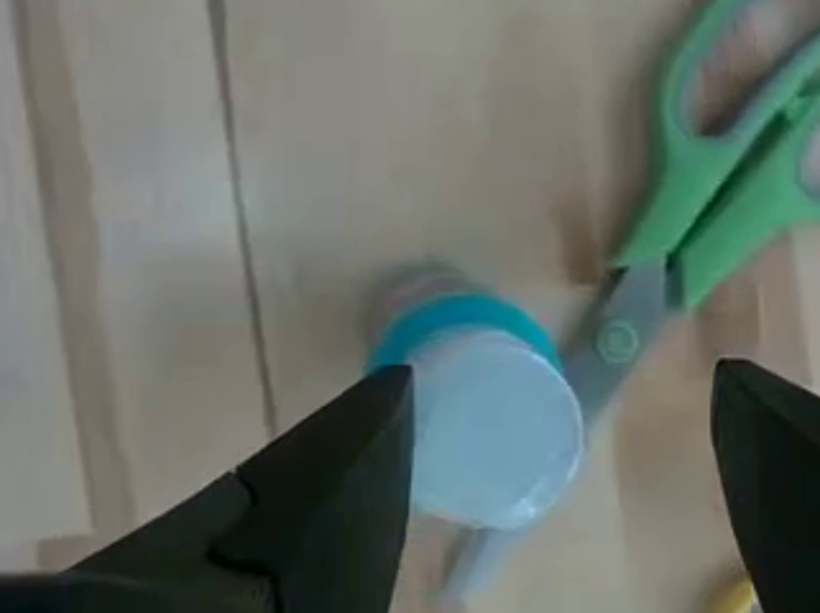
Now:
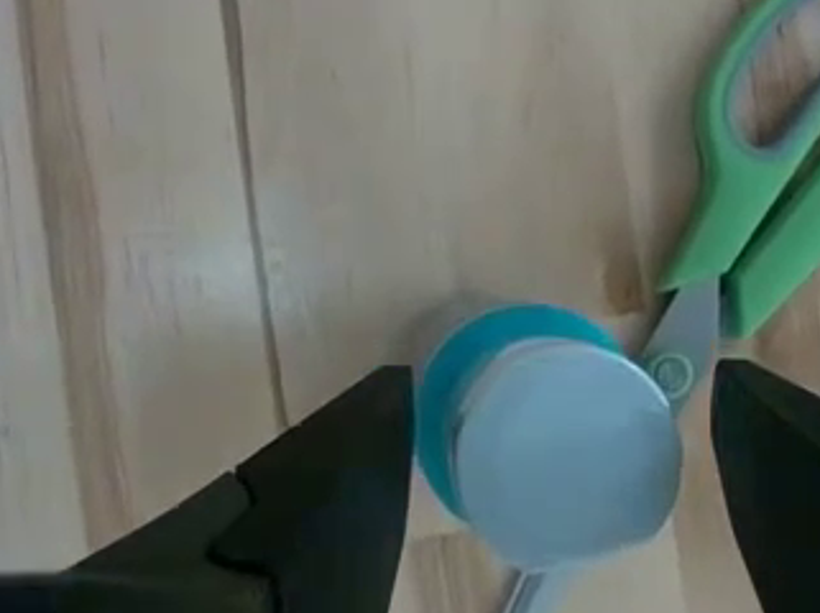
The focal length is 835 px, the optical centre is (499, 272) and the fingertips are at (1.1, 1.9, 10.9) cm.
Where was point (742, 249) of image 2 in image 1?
[687, 230]
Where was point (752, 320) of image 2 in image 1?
[694, 294]
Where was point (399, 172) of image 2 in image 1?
[373, 151]
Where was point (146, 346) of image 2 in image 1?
[138, 305]
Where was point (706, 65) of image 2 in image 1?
[660, 59]
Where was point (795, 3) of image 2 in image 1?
[746, 1]
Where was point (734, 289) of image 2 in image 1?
[679, 266]
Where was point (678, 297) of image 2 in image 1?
[627, 274]
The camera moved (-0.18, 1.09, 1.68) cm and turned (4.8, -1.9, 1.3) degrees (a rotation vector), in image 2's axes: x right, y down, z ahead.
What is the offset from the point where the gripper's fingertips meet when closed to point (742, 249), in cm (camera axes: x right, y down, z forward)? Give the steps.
Same point in image 1: (687, 230)
Lens distortion: small
Corrected for the turn = (687, 230) rotated by (-4.8, 1.9, -1.3) degrees = (716, 295)
Disparity in y = 295 - 249 = 46 px
Pixels from centre = 295 - 272 = 23 px
Depth = (focal length * move down - pixels from centre * move ahead) / disparity = (835 * 1.09 - 23 * 1.68) / 46 = (910.15 - 38.64) / 46 = 871.51 / 46 = 18.9 cm
Right of the camera = (x - centre x) * depth / focal length = (742 - 499) * 18.9 / 835 = 5.5 cm
Down from the camera = (y - centre y) * depth / focal length = (249 - 272) * 18.9 / 835 = -0.5 cm
From the fingertips = (right, down, depth) - fingertips = (5.5, -0.5, 18.9) - (1.1, 1.9, 10.9) = (4.4, -2.4, 8.0) cm
Between the fingers? no
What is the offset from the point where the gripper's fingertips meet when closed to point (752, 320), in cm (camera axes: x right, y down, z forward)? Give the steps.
Same point in image 1: (694, 294)
Lens distortion: small
Corrected for the turn = (694, 294) rotated by (-4.8, 1.9, -1.3) degrees = (726, 360)
Disparity in y = 360 - 320 = 40 px
Pixels from centre = 360 - 272 = 88 px
Depth = (focal length * move down - pixels from centre * move ahead) / disparity = (835 * 1.09 - 88 * 1.68) / 40 = (910.15 - 147.84) / 40 = 762.31 / 40 = 19.1 cm
Right of the camera = (x - centre x) * depth / focal length = (752 - 499) * 19.1 / 835 = 5.8 cm
Down from the camera = (y - centre y) * depth / focal length = (320 - 272) * 19.1 / 835 = 1.1 cm
From the fingertips = (right, down, depth) - fingertips = (5.8, 1.1, 19.1) - (1.1, 1.9, 10.9) = (4.7, -0.8, 8.2) cm
Between the fingers? no
